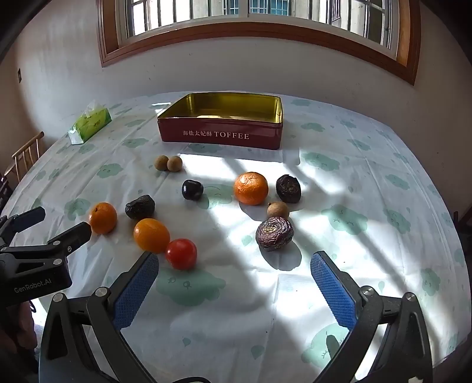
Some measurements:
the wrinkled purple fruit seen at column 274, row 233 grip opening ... 3.7 cm
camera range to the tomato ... 15.6 cm
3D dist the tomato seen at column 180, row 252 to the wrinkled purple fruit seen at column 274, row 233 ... 8.9 cm
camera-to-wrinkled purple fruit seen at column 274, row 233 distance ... 16.8 cm
